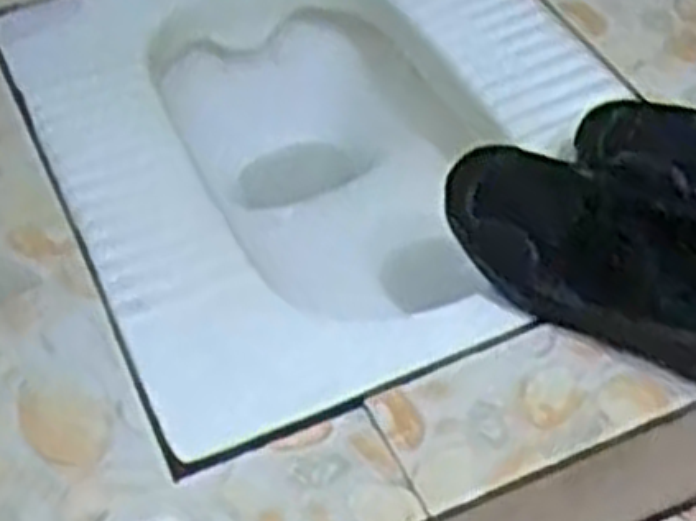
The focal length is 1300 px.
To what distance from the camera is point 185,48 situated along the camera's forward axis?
1.101 m

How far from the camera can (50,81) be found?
41.76 inches

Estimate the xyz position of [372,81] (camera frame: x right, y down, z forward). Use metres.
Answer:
(0.023, -0.165, 1.209)

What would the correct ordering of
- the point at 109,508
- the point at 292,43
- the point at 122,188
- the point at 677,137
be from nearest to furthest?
the point at 109,508, the point at 677,137, the point at 122,188, the point at 292,43

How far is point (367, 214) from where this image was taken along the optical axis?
1123 millimetres

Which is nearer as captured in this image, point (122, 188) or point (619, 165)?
point (619, 165)

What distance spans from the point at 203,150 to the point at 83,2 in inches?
6.18

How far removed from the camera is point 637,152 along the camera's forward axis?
0.847m

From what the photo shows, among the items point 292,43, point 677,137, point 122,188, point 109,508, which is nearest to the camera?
point 109,508

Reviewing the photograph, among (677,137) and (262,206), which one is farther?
(262,206)

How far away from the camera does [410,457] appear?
2.434ft

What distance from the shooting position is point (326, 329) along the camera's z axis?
37.58 inches

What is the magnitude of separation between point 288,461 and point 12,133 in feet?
1.260

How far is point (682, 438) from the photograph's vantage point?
759 millimetres

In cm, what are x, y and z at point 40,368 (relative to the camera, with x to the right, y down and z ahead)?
(-19.2, 6.8, 82.3)

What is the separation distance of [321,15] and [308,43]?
0.090 feet

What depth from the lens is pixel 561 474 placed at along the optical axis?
2.434 ft

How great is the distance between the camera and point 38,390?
2.683ft

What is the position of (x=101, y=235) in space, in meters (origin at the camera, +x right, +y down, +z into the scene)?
(-0.173, -0.017, 0.927)

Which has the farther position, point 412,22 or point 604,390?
point 412,22

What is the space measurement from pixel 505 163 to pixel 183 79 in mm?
351

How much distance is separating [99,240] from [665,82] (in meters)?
0.421

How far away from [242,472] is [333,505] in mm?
57
